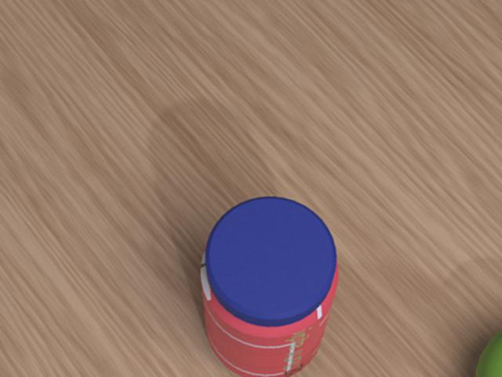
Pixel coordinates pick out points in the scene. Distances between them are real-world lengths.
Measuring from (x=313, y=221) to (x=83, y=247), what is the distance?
161 millimetres

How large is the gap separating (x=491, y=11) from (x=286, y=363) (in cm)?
27.6

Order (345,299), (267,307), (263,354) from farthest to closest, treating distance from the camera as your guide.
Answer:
(345,299) → (263,354) → (267,307)

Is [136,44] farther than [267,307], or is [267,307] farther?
[136,44]

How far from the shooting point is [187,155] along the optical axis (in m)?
0.540

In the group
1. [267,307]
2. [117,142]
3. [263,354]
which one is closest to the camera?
[267,307]

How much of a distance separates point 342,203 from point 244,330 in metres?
0.144

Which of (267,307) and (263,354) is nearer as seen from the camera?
(267,307)

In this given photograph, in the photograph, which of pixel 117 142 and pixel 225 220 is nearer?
pixel 225 220

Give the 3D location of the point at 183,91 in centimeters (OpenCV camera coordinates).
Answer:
(-4.1, -5.9, 55.9)

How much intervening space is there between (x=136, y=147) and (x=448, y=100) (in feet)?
0.622

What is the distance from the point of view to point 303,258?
401 millimetres

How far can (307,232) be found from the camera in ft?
1.333

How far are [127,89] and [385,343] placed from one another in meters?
0.215

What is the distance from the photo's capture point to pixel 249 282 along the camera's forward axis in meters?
0.396

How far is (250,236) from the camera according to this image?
0.405 metres

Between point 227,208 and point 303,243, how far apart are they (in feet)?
0.417

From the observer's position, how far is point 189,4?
58.7cm

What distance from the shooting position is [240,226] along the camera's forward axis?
1.335ft

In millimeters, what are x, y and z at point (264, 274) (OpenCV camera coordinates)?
(6, 37, 397)

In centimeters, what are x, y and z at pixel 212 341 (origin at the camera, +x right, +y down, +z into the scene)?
(-2.0, 7.7, 46.7)

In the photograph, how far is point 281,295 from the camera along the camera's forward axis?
393 millimetres

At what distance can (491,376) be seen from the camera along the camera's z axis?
43.9cm
